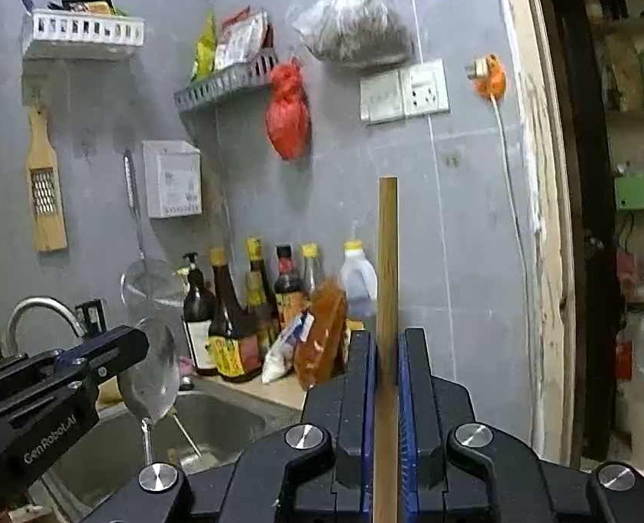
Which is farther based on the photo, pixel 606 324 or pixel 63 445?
pixel 606 324

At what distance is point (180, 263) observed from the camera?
3.454ft

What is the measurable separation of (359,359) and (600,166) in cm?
155.5

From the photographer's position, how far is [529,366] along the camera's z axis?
0.723m

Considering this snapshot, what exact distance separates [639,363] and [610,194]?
1.979ft

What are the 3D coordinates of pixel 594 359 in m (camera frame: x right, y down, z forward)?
(0.895, 0.348, 1.353)

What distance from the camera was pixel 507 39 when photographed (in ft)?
2.077

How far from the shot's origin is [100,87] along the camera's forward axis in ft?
2.917

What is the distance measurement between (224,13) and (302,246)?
0.629 m

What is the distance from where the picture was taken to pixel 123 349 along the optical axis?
0.742ft

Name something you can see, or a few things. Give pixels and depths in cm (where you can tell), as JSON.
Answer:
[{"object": "ladle bowl", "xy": [152, 382], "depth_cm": 24.1}, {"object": "long wooden stick", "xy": [386, 259]}]

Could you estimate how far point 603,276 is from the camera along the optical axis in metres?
1.303

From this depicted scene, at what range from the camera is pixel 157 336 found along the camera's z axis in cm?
24.7

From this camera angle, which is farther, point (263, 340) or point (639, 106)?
point (639, 106)

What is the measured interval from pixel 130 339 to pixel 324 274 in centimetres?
75.3

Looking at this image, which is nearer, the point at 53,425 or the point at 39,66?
the point at 53,425

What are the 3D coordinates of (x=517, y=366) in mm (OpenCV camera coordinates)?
(327, 185, 737)

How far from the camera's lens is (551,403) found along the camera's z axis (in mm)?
719
